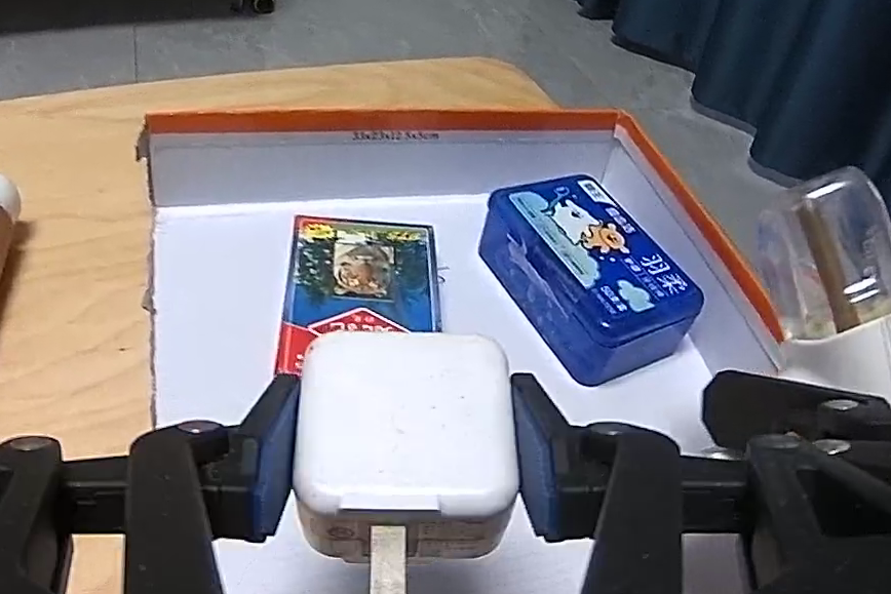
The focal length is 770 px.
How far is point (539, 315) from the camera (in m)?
0.305
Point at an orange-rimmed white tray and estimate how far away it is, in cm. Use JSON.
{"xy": [556, 440], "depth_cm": 11.4}
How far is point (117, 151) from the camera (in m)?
0.363
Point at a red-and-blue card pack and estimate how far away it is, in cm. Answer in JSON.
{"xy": [363, 282], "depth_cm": 28.9}
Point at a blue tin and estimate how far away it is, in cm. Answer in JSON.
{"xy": [589, 303], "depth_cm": 27.9}
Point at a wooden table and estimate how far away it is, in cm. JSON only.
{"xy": [71, 154], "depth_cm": 35.6}
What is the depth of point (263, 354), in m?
0.279
